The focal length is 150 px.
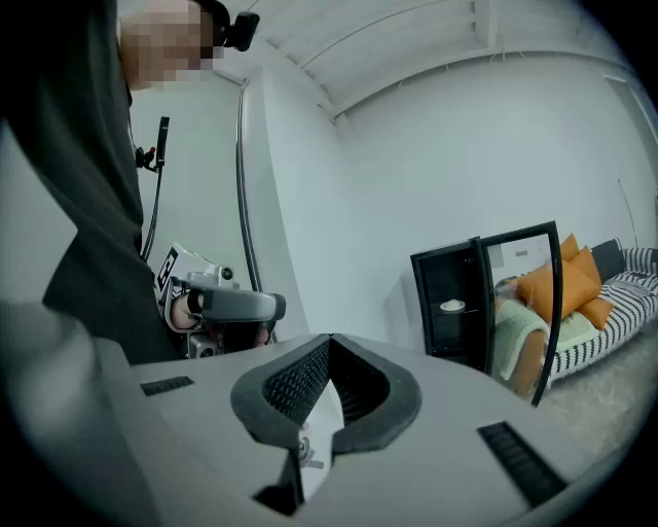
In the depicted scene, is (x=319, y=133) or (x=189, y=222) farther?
(x=319, y=133)

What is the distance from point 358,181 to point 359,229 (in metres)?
0.57

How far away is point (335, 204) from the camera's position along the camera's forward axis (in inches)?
36.99

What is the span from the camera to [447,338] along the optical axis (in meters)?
0.91

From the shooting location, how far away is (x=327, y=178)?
0.94 m

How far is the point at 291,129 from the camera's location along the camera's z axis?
0.73 metres

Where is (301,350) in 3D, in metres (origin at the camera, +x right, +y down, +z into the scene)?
(-0.016, 0.051, 0.079)

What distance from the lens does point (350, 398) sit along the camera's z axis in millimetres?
79

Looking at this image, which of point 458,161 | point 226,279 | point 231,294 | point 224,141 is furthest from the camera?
point 458,161

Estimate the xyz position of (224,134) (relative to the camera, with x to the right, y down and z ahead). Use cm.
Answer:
(-57.8, -68.7, 61.5)

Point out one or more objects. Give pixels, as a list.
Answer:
- fridge [452, 314]

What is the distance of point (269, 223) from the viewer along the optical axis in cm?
58.3

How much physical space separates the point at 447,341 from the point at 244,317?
1352 millimetres

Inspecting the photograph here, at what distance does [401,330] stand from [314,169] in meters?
1.47

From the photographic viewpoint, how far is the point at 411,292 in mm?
1231

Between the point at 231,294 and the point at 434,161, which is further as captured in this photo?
the point at 434,161

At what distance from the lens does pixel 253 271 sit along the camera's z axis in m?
0.65

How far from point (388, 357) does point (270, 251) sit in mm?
593
